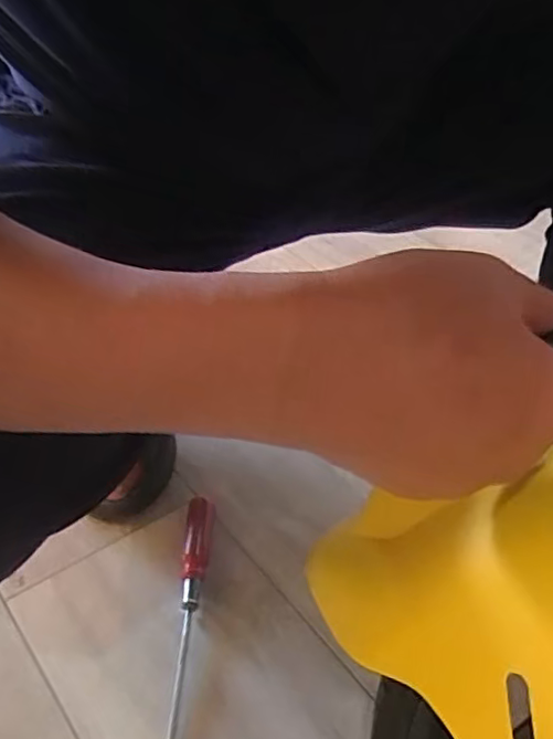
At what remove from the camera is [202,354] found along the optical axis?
0.187m

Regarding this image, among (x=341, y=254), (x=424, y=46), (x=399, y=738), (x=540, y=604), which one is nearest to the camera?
(x=540, y=604)

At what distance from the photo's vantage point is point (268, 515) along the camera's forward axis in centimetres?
64.0

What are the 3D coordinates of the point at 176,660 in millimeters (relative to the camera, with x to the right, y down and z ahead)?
(-81, 235, 515)

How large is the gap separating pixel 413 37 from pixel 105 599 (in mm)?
491

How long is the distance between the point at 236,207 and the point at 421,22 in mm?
157

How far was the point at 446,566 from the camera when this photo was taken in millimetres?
274

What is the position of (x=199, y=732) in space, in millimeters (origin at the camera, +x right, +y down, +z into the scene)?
(-58, 274, 480)

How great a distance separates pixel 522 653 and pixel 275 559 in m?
0.384

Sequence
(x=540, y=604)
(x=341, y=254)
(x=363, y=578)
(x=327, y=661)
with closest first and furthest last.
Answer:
(x=540, y=604), (x=363, y=578), (x=327, y=661), (x=341, y=254)

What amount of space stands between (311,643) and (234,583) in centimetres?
8.5

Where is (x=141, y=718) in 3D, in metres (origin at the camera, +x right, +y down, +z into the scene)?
(-0.102, 0.265, 0.482)

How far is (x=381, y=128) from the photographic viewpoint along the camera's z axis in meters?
0.436

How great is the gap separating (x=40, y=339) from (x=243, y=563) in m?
0.439

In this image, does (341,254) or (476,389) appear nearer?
(476,389)

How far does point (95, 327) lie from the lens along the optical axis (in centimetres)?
19.5

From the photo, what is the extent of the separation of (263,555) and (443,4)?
0.455 metres

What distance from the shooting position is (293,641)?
0.543m

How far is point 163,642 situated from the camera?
1.737ft

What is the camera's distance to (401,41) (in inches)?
16.14

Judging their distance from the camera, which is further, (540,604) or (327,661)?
(327,661)

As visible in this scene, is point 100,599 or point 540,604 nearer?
point 540,604

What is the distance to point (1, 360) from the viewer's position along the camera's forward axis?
20.1cm
